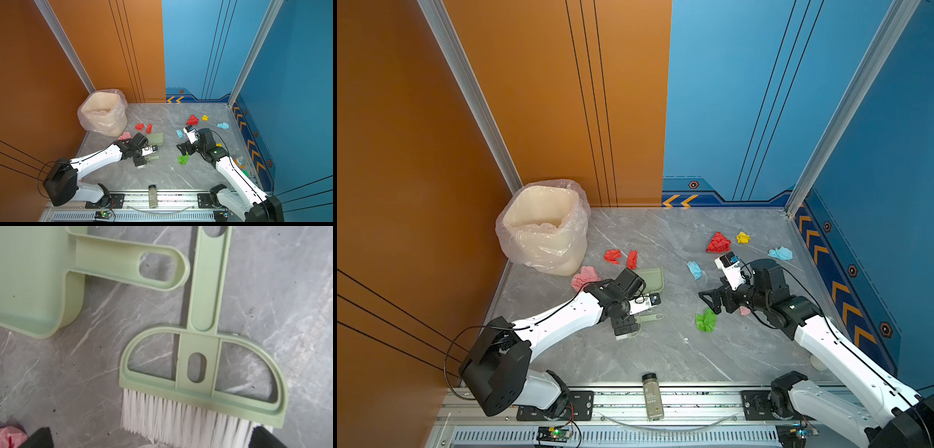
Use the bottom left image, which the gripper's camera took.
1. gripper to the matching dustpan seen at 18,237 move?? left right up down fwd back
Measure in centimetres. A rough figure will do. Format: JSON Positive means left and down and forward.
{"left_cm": 11, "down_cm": -7, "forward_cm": 12}
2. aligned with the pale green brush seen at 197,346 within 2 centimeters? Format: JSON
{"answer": false}
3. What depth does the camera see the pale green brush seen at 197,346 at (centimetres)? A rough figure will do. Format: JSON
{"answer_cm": 14}
